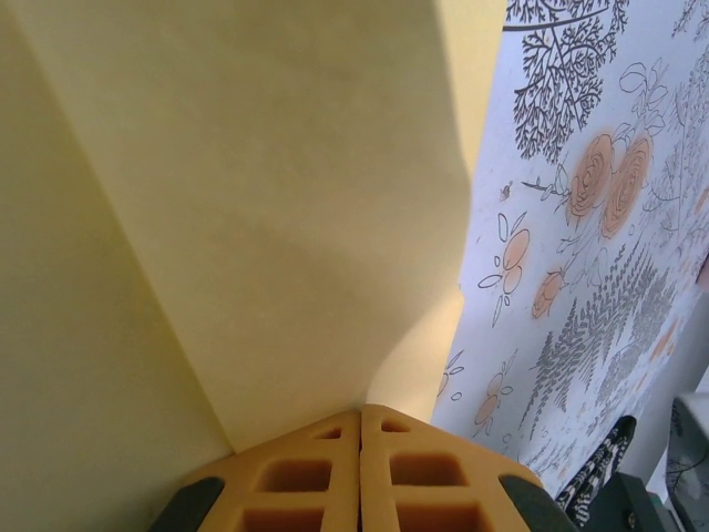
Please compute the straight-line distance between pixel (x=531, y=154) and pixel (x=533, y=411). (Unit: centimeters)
13.1
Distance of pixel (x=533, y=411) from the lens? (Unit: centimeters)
19.0
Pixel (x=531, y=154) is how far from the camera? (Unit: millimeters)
104
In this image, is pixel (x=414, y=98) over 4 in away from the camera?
no
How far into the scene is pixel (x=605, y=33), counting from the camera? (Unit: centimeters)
10.7
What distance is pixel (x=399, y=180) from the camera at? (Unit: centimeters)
7.6
